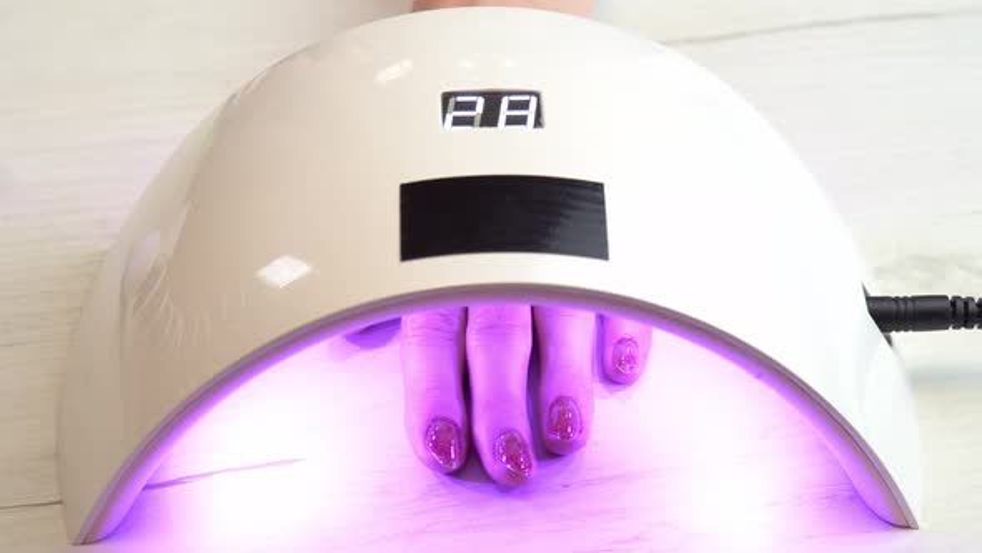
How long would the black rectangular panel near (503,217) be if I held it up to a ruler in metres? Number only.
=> 0.051
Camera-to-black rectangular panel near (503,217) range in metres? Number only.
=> 0.467
